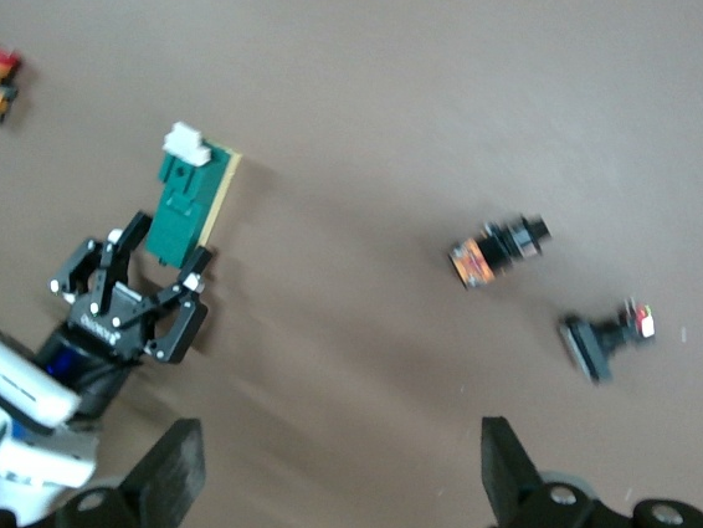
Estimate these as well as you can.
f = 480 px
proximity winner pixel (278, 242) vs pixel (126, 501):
pixel (126, 501)
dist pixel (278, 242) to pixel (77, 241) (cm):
23.1
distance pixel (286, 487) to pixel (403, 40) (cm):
43.7
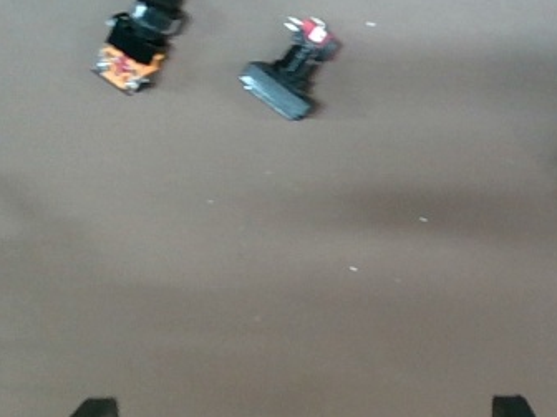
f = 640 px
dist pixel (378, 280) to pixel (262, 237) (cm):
9.5
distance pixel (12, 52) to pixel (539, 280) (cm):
43.0
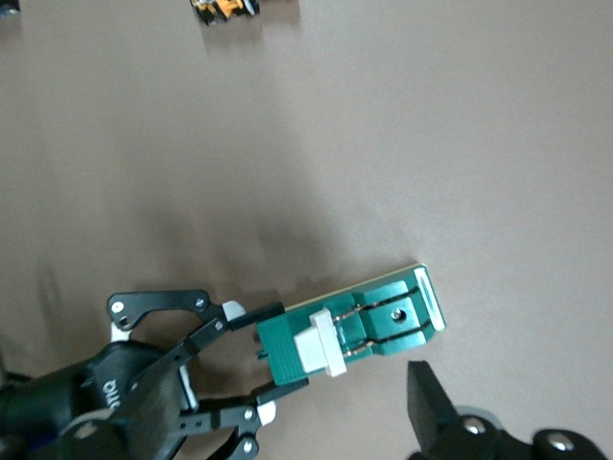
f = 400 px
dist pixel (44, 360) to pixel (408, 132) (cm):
32.1
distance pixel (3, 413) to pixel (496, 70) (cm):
36.9
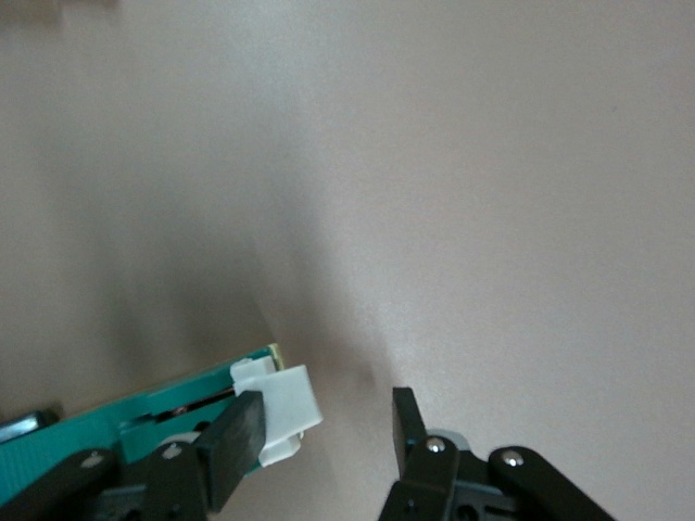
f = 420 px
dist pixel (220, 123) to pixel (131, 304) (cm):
10.2
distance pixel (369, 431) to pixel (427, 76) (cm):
18.9
